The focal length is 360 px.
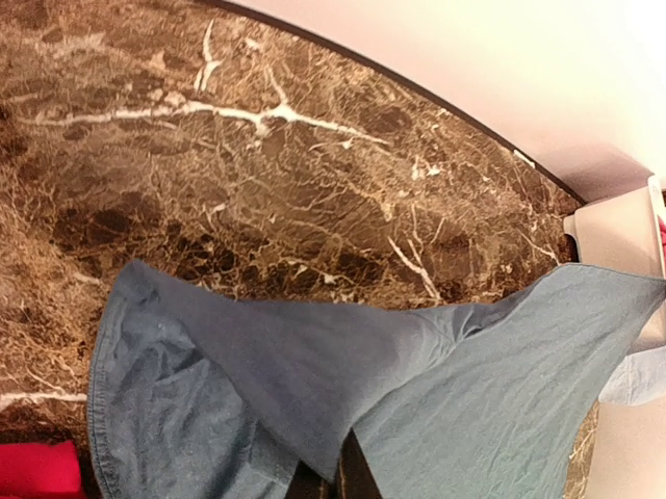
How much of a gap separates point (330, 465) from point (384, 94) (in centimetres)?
32.2

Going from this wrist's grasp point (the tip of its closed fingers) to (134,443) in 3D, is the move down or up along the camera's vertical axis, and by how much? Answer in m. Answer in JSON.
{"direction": "down", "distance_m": 0.058}

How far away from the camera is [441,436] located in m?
0.290

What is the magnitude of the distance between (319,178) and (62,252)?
0.608 feet

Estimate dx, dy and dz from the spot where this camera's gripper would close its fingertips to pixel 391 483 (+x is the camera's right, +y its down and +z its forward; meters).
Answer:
(0.055, 0.145, 0.164)

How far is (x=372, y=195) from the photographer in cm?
28.9

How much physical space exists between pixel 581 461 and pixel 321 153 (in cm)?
74.7

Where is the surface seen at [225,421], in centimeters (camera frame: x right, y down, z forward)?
(-5.9, 10.2, 19.2)

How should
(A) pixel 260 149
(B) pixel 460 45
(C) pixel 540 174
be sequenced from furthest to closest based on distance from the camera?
(C) pixel 540 174, (B) pixel 460 45, (A) pixel 260 149

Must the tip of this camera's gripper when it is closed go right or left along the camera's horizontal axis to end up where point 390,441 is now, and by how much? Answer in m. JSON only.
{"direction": "right", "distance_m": 0.052}

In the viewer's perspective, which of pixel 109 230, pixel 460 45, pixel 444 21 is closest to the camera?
pixel 109 230

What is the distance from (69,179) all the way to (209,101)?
4.33 inches

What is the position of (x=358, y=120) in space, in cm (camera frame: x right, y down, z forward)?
(3.0, -11.4, 29.5)

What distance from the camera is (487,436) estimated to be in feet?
1.063

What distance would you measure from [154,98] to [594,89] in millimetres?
466

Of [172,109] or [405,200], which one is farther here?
[405,200]

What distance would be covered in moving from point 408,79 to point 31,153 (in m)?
0.360

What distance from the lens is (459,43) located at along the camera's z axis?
300 mm

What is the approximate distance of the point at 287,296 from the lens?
23.8 centimetres

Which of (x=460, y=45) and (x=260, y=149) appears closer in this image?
(x=260, y=149)

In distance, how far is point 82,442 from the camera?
0.154 meters

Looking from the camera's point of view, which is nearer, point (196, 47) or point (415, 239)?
point (196, 47)

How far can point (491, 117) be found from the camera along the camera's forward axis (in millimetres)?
417

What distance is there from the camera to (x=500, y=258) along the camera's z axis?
380 millimetres

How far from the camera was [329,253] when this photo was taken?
26.0 cm

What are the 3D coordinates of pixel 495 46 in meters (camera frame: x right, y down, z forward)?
(0.175, -0.209, 0.294)

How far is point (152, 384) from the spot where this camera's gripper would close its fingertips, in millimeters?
134
